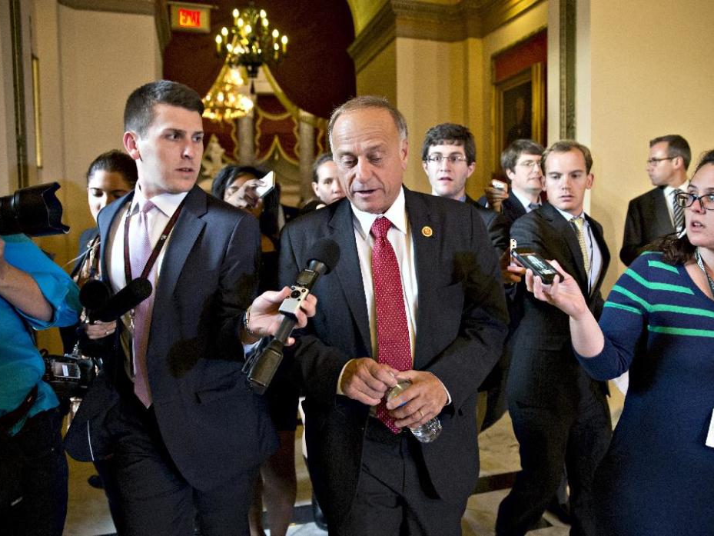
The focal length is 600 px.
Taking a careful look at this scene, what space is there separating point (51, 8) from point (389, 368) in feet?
18.3

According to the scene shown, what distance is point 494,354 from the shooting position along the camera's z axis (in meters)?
1.76

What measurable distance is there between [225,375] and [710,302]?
4.62 ft

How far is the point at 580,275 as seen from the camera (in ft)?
8.21

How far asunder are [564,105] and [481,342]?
4.05 meters

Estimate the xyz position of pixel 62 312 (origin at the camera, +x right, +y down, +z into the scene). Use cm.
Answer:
(-84, 13, 171)

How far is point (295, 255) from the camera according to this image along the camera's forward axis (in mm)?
1731

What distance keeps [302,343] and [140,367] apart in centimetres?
49

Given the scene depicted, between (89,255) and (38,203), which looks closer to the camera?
(38,203)

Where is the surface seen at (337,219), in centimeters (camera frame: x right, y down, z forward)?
(-6, -14, 177)

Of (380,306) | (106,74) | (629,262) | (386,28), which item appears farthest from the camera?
(386,28)

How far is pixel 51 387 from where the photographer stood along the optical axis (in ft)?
5.83

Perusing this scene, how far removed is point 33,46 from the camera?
5.18 meters

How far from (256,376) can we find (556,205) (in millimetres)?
1948

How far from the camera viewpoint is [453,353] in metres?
1.67

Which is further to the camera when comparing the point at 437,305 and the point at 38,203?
the point at 437,305

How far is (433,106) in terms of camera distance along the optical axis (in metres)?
7.65

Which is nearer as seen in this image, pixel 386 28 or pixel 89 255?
pixel 89 255

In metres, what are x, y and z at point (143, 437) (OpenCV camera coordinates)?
(-0.63, 0.50, 1.76)

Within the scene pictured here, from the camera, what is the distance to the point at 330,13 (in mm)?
9273

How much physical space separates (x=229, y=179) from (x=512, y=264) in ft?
4.66

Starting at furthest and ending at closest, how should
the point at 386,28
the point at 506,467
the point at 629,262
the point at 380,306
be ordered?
the point at 386,28 → the point at 629,262 → the point at 506,467 → the point at 380,306

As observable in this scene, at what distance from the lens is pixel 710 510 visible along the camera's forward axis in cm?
163
